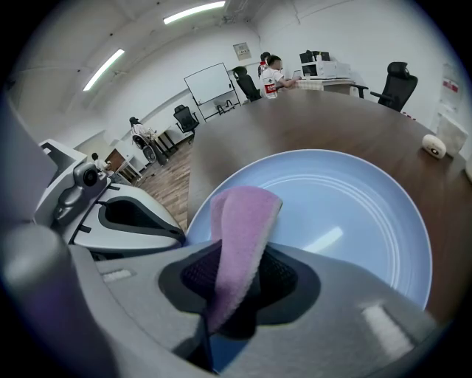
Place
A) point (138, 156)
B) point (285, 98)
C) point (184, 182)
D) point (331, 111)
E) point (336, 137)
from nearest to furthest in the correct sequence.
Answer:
point (336, 137)
point (331, 111)
point (285, 98)
point (184, 182)
point (138, 156)

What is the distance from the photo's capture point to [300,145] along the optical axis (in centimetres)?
20.0

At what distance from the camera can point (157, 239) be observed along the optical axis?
0.262ft

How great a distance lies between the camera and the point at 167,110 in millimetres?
2850

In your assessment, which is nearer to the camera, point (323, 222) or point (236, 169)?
point (323, 222)

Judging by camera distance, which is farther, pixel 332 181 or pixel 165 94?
pixel 165 94

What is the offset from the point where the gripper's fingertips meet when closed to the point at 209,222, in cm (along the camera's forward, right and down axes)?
(2.6, -2.9, -0.7)

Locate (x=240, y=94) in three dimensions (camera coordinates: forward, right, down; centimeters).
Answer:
(302.0, 8.2, -294.4)

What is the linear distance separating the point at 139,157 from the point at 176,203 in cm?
354.6

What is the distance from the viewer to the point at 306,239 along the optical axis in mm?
100

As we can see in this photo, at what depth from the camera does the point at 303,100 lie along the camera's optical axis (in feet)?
1.276

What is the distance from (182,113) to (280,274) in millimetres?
3990

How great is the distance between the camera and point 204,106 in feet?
9.909

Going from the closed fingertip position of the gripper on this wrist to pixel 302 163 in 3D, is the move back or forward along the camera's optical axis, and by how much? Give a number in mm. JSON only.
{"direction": "forward", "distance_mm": 36}

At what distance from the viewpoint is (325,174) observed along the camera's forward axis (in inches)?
4.94

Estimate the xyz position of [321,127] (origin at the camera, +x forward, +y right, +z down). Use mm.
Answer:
(216, 200, -138)

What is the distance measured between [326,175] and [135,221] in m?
0.240

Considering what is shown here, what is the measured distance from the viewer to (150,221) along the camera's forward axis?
0.094 meters

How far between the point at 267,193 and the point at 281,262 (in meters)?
0.061

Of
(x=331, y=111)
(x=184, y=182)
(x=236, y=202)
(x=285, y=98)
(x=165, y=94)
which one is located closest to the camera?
(x=236, y=202)

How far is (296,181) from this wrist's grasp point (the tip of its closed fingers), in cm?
10.9

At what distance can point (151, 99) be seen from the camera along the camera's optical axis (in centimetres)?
249.0

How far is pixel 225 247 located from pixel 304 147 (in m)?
0.217

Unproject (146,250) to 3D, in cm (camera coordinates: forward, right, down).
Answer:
(6.9, -7.6, 5.4)

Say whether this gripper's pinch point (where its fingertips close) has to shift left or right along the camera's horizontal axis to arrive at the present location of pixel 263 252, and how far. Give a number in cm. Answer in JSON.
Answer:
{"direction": "right", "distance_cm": 2.8}

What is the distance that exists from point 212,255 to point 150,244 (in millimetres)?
54

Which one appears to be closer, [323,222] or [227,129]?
[323,222]
